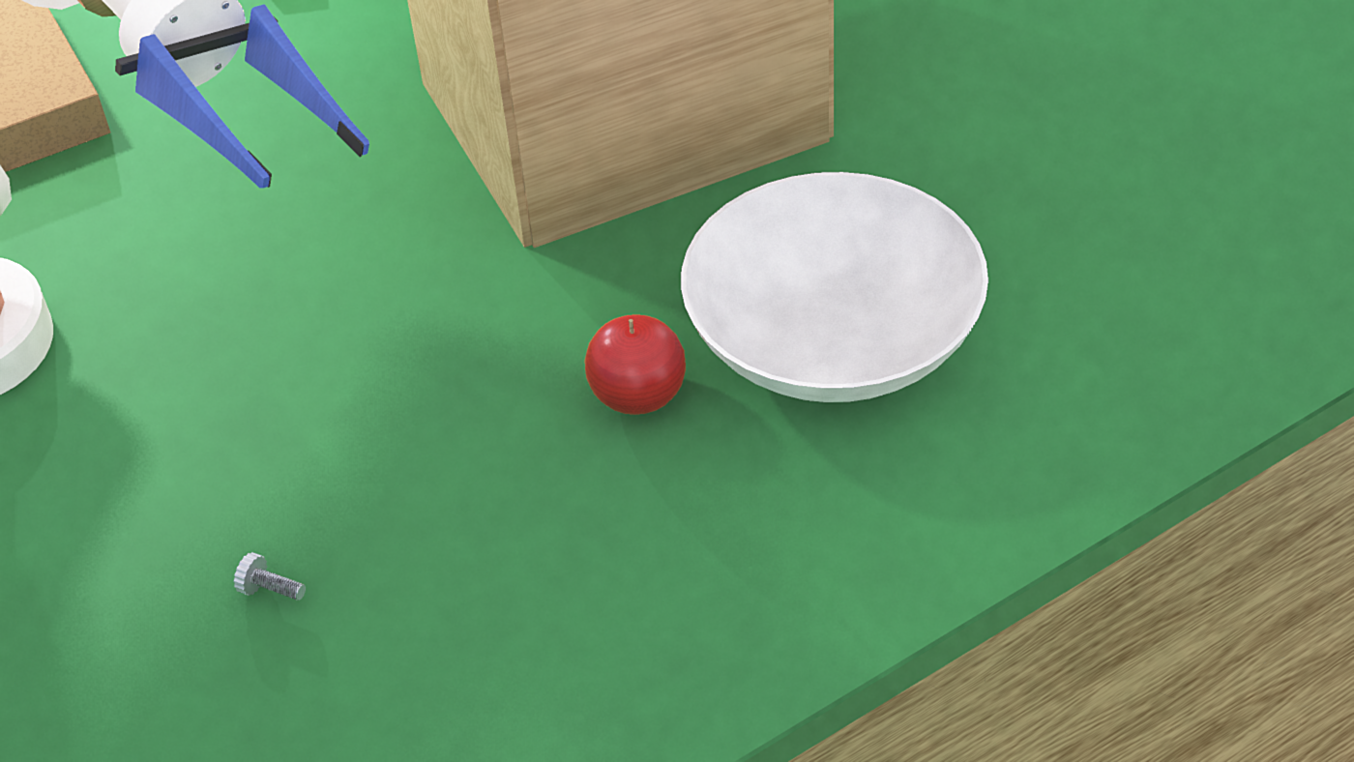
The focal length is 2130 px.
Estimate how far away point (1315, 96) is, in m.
1.476
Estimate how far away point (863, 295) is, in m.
1.364
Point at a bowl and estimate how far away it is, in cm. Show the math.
Position in the image: (834, 285)
Edges: (681, 287), (986, 287)
Apparent size = 986 - 681 = 305 px
True size ~ 18.8 cm
Depth = focal length * true size / apparent size = 2130 * 18.8 / 305 = 131.3 cm
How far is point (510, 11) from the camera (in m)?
1.276
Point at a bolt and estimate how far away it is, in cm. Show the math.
Position in the image: (258, 577)
Edges: (237, 568), (303, 595)
Apparent size = sqrt((303 - 237)**2 + (595 - 568)**2) = 71 px
True size ~ 4.1 cm
Depth = focal length * true size / apparent size = 2130 * 4.1 / 71 = 123.0 cm
